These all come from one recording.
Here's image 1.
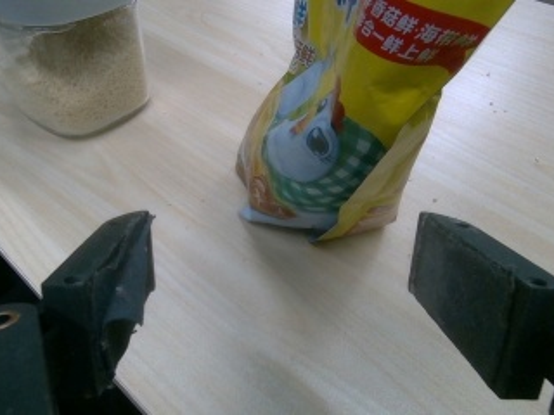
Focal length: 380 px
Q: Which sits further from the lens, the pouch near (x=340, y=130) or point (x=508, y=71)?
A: point (x=508, y=71)
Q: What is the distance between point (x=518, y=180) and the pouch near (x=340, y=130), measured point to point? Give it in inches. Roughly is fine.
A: 7
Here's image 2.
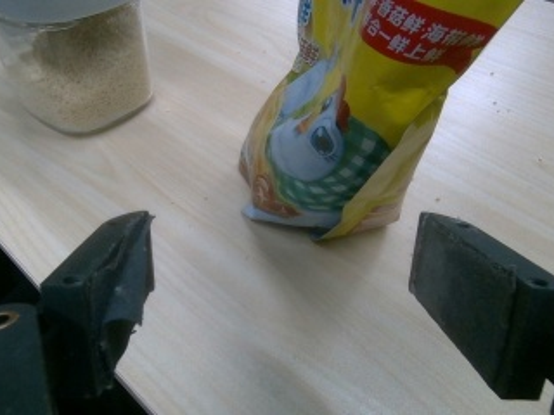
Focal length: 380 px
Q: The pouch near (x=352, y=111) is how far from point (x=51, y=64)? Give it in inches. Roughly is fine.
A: 7
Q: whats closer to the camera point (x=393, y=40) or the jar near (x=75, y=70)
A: point (x=393, y=40)
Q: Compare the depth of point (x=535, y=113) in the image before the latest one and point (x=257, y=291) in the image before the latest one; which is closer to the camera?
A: point (x=257, y=291) in the image before the latest one
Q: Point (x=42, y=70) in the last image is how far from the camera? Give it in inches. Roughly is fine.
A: 7
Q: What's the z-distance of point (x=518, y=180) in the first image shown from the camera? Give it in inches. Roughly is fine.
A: 9
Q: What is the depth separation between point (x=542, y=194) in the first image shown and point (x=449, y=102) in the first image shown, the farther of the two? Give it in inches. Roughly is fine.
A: 2
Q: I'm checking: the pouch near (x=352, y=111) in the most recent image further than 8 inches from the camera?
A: no
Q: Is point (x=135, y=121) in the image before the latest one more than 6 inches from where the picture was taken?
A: yes
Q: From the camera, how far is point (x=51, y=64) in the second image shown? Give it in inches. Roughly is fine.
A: 7
